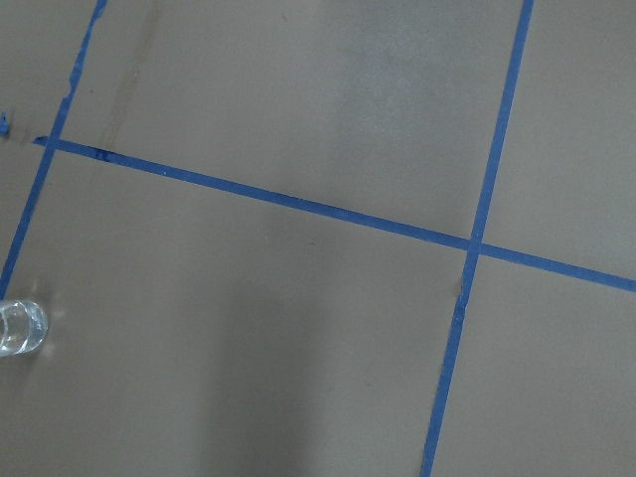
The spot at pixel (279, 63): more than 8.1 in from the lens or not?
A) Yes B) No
A) Yes
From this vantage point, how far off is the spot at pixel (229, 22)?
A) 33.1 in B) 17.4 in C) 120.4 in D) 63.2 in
B) 17.4 in
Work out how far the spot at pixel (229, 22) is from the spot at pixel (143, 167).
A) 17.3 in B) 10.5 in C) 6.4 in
C) 6.4 in
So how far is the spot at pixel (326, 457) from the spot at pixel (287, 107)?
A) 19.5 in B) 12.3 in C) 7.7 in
B) 12.3 in
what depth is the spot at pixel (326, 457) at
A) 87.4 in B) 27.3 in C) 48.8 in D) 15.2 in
D) 15.2 in
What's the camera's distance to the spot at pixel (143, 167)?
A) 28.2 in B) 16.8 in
B) 16.8 in
